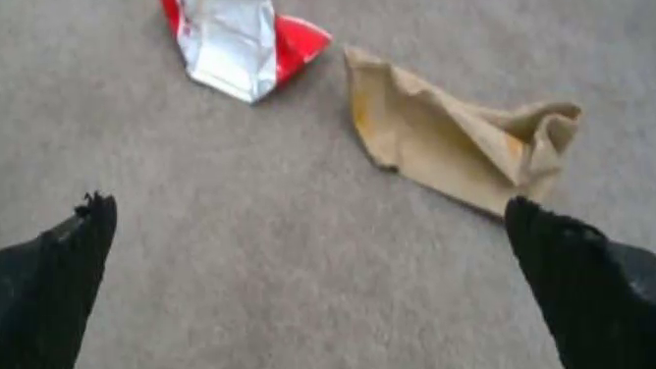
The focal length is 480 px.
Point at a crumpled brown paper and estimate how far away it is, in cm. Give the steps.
Location: (461, 135)
Edge pixels: (351, 113), (561, 167)
Size in the image = sqrt((561 - 351)^2 + (167 - 113)^2) = 217 px
Physical size: about 15.9 cm
Depth = focal length * physical size / size in the image = 480 * 15.9 / 217 = 35.2 cm
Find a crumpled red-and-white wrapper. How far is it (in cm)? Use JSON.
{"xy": [233, 32], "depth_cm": 40.5}
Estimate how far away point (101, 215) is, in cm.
12.0
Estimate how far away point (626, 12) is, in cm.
58.0
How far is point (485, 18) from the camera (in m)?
0.534
